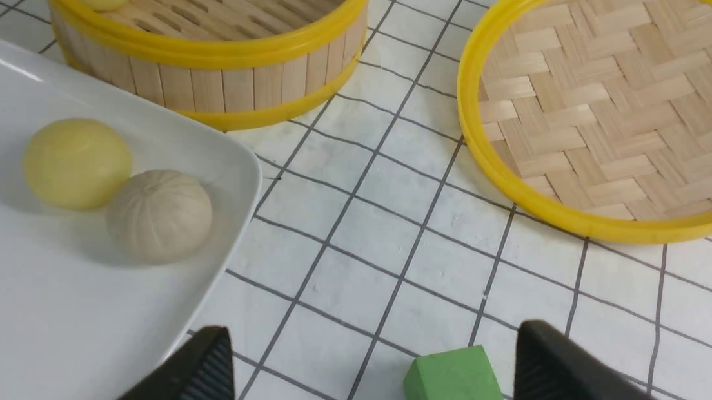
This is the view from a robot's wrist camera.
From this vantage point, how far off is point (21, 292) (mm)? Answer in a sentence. The distance between the lens and point (21, 292) is 300 mm.
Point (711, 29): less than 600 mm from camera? yes
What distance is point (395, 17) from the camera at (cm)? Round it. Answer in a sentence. The z-distance from the camera to point (395, 17) is 48 cm.
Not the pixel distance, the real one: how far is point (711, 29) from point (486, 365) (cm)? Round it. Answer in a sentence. Point (711, 29) and point (486, 365) sit about 31 cm from each other.
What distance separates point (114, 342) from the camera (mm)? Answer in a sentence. In this image, the depth of point (114, 342) is roughly 290 mm.
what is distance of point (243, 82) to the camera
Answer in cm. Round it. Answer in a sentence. Seen from the camera, point (243, 82) lies at a depth of 36 cm.
